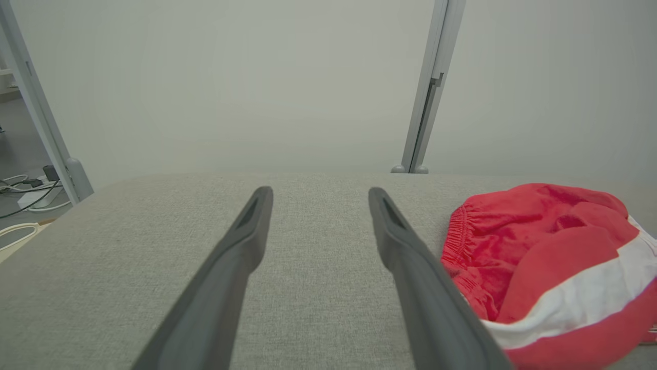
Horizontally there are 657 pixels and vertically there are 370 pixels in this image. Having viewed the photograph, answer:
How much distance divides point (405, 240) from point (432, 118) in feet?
2.254

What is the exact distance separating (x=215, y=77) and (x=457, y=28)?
1.945 ft

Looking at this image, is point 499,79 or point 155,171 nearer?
point 499,79

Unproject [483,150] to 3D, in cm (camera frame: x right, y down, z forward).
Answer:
(45.9, -8.3, 73.8)

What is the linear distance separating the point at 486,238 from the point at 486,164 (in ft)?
1.999

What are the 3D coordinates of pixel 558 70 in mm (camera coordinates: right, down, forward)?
(600, -283, 629)

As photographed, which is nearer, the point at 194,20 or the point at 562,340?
the point at 562,340

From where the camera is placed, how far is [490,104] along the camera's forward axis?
2.196ft

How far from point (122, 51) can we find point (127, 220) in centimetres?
50.3

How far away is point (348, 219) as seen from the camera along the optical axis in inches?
12.40

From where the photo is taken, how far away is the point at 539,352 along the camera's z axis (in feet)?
0.507

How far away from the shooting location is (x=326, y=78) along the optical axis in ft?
2.049

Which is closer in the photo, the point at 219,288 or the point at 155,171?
the point at 219,288

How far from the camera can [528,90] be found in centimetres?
65.2

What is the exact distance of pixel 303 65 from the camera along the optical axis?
23.86 inches

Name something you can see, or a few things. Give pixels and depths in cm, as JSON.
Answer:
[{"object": "garment", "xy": [543, 257], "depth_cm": 20.3}]

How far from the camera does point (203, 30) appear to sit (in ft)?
1.842

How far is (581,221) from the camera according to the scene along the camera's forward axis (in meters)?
0.243
